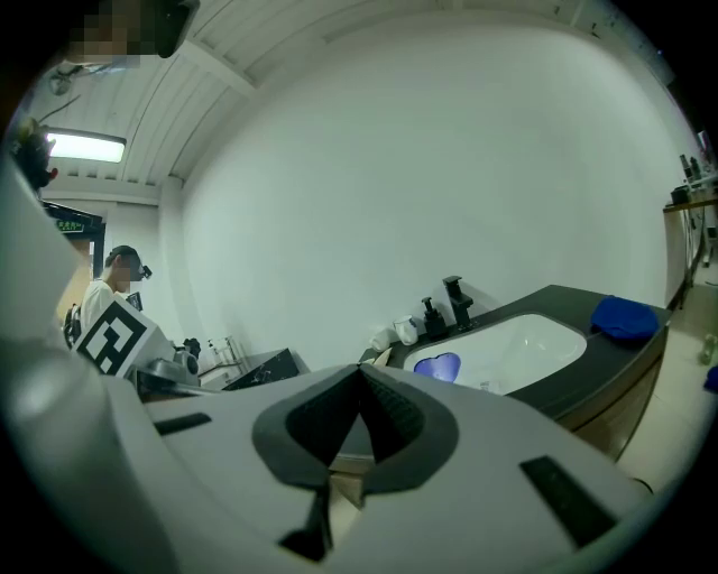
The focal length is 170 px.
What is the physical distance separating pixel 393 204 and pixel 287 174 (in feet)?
1.699

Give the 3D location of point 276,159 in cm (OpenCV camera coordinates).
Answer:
(-40.8, -62.1, 67.3)

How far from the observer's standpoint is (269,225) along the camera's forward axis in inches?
28.92

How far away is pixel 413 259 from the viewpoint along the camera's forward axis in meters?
0.541

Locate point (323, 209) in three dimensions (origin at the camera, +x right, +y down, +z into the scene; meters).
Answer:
(-0.141, -0.301, 0.627)

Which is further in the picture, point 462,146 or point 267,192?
point 267,192

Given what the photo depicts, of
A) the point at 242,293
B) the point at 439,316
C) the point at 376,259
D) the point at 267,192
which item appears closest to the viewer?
the point at 439,316

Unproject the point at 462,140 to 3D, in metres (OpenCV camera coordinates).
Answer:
(0.342, -0.480, 0.405)

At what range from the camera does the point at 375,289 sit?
0.601 m

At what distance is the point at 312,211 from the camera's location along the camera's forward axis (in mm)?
645

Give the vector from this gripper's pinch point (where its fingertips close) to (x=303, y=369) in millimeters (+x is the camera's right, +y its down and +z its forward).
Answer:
(-272, 368, 667)

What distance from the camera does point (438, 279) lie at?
52.1 cm

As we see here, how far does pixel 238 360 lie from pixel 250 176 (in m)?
1.162

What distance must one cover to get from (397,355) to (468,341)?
21.4 cm

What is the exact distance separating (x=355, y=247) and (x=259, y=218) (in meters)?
0.549

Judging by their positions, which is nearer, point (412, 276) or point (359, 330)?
point (412, 276)

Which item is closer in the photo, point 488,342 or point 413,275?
point 488,342

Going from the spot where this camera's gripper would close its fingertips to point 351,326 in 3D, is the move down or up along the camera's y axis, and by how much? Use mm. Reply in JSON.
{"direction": "down", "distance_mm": 109}

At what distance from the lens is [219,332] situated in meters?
1.032

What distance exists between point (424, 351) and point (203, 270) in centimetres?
154.1

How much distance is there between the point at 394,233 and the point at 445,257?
0.185 metres

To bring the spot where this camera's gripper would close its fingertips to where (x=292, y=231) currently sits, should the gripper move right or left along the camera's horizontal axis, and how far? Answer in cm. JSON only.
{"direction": "left", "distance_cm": 28.7}

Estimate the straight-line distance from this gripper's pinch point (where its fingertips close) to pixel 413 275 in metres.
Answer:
0.487

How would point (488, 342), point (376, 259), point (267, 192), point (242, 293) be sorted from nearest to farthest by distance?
point (488, 342)
point (376, 259)
point (267, 192)
point (242, 293)

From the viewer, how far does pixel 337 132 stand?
1.824ft

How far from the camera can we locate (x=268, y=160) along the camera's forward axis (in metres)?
0.691

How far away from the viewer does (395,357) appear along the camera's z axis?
49.2cm
